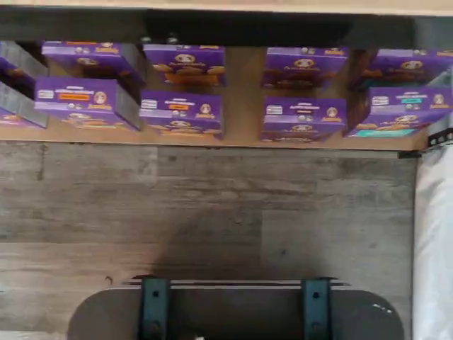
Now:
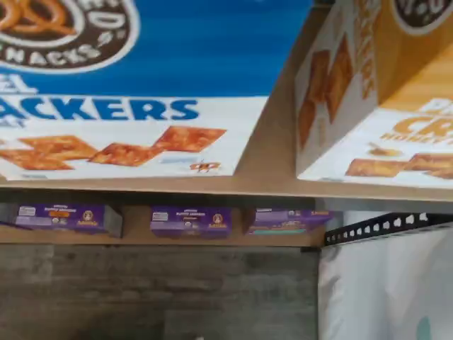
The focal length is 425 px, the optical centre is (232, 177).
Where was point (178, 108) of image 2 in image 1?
out of view
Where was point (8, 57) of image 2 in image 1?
out of view
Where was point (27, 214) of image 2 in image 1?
[149, 107]
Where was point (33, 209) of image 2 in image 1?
[155, 102]
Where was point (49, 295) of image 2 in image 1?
[154, 193]
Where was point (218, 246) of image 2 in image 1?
[313, 150]
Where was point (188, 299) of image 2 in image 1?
[284, 201]
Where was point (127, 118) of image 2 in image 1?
out of view
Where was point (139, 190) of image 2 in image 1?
[365, 16]
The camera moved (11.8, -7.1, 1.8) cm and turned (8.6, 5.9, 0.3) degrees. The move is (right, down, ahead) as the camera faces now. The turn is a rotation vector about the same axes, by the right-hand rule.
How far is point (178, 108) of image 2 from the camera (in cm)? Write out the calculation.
Same point in image 1: out of view, so can't triangulate
Depth ≈ 16.0 cm
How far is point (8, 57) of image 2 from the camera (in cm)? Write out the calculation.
Same point in image 1: out of view, so can't triangulate
Depth ≈ 12.4 cm
